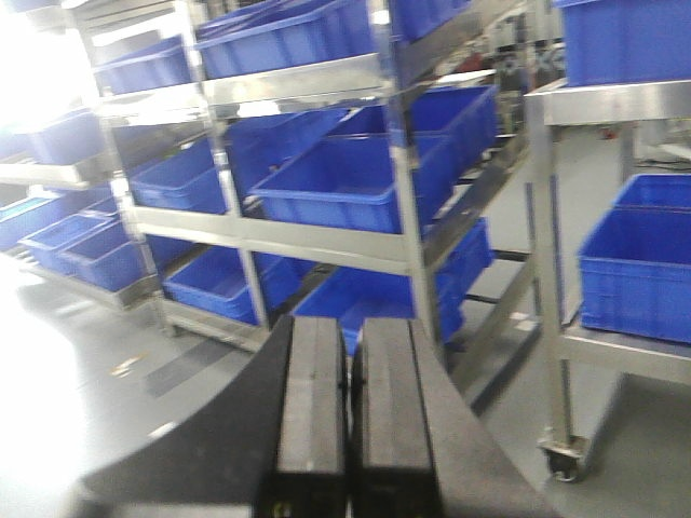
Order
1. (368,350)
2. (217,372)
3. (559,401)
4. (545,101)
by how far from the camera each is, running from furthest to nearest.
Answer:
(217,372), (559,401), (545,101), (368,350)

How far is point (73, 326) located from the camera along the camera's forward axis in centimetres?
245.7

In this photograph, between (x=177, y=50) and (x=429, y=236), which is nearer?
(x=429, y=236)

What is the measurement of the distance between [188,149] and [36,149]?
25.11 inches

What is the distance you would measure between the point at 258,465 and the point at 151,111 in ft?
5.936

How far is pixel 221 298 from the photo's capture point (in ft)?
5.895

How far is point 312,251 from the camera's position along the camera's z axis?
57.20 inches

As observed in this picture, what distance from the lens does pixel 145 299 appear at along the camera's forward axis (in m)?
2.244

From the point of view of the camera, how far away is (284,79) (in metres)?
1.303

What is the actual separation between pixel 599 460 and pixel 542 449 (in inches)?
6.46

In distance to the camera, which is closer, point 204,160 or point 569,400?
point 569,400

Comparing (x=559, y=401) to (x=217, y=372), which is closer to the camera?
(x=559, y=401)

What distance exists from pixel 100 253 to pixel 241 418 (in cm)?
257.6

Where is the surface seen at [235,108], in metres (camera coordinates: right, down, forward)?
(-0.269, -0.345, 1.464)

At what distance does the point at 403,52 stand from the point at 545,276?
21.03 inches

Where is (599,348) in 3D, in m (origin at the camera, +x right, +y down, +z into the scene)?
(0.516, 0.222, 1.042)

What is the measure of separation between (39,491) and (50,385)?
603mm

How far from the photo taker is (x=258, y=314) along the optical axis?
171.1 centimetres

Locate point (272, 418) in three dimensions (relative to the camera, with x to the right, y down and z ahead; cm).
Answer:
(-0.9, 2.7, 7.7)

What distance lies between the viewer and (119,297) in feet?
7.078

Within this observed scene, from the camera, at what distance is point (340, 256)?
1384 millimetres

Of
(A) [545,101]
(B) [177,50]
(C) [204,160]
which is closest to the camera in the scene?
(A) [545,101]

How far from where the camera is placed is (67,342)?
230.3 centimetres
